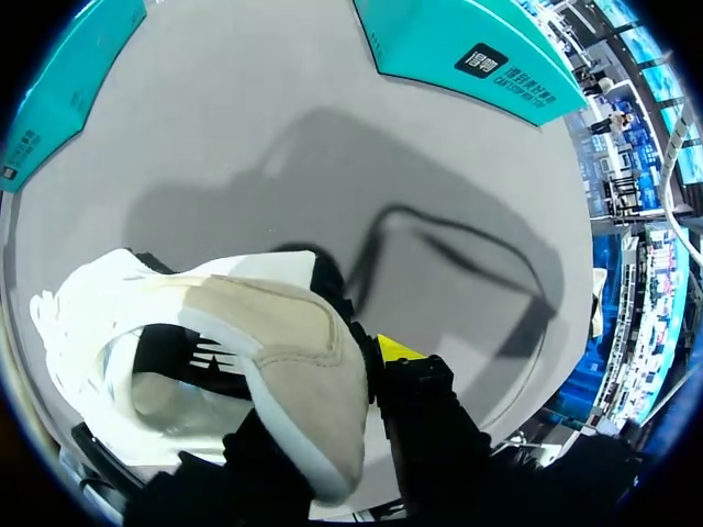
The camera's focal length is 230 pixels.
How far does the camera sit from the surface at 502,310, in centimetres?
25.1 centimetres.
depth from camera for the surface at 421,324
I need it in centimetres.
21.5 centimetres.
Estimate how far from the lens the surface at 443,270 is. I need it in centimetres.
22.3 centimetres.
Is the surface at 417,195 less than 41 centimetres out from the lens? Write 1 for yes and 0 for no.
1
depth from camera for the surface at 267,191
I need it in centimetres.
17.9 centimetres.
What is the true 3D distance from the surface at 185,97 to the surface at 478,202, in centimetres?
35.1 centimetres.
